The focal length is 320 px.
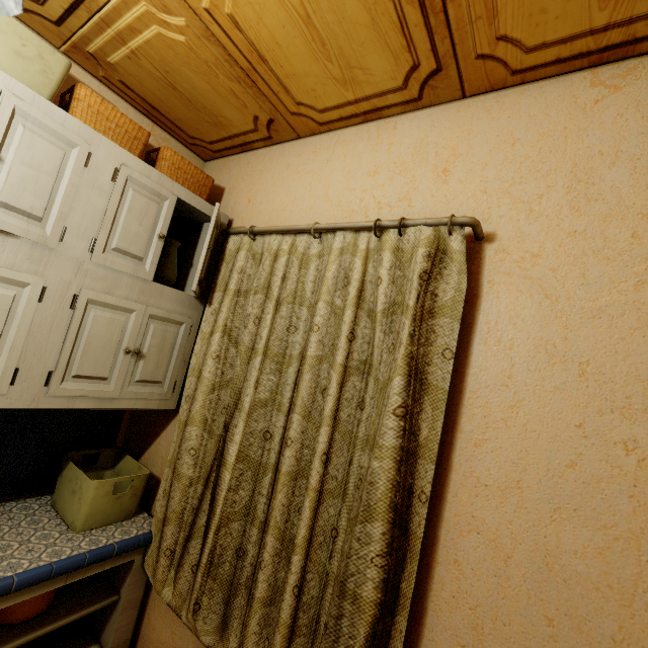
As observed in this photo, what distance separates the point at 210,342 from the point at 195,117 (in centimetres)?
125

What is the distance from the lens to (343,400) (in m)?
1.17

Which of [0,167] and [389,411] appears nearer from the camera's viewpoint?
[389,411]

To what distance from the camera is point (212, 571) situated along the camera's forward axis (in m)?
1.25

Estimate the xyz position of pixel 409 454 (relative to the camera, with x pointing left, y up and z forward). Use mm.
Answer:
(-258, -392, 977)

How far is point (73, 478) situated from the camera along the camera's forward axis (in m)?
1.52

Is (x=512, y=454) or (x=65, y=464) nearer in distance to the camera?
(x=512, y=454)

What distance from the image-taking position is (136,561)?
1514 mm

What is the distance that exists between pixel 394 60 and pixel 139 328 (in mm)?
1546

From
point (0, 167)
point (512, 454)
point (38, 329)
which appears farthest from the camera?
point (38, 329)

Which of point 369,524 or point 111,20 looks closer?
point 369,524

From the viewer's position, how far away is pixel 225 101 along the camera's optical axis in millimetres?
1612

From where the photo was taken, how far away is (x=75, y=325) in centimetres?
132

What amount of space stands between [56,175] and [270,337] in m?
0.99

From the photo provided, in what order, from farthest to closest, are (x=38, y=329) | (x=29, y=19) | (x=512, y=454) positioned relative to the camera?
(x=29, y=19) > (x=38, y=329) > (x=512, y=454)

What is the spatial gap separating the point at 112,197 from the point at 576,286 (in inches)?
68.7

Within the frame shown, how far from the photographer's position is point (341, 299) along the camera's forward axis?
1278mm

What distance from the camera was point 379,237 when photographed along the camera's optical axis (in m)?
1.23

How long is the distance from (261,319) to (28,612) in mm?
1486

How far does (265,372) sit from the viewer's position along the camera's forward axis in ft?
4.38

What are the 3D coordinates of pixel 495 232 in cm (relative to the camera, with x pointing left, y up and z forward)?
(-59, 31, 111)

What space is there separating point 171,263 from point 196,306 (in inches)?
10.3

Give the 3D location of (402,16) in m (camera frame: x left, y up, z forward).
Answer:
(-0.25, 0.99, 1.05)
